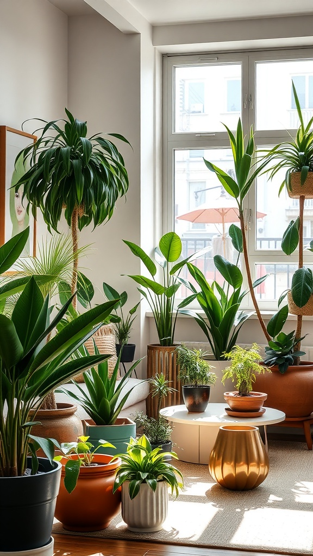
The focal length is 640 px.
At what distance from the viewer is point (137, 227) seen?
5.05 metres

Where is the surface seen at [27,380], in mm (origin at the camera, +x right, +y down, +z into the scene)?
(-424, 338, 2096)

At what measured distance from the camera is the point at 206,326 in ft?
15.9

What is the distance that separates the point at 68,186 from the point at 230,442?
72.9 inches

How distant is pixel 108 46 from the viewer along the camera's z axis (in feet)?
16.9

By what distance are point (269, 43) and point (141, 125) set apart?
1.24m

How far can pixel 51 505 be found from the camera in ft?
6.98

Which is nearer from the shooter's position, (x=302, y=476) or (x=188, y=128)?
(x=302, y=476)

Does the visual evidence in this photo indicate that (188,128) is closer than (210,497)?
No

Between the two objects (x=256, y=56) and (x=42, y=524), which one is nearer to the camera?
(x=42, y=524)

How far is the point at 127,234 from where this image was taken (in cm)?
509

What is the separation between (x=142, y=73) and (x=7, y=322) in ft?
12.0

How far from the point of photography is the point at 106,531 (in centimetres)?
282

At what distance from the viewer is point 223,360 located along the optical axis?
4664 millimetres

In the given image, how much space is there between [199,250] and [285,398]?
1.55 m

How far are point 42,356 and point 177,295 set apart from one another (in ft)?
11.3

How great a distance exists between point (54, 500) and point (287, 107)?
4.01m

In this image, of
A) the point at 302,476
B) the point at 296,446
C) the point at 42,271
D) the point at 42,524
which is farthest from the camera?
the point at 296,446

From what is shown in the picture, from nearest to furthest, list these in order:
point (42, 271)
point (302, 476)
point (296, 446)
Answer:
point (42, 271), point (302, 476), point (296, 446)

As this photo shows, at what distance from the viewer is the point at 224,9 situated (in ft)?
15.9

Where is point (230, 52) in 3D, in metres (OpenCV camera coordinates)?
(0.62, -1.88, 5.32)

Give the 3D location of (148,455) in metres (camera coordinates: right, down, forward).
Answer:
(-0.04, 0.79, 2.85)

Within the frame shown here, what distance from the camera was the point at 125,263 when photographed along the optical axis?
5.08 meters
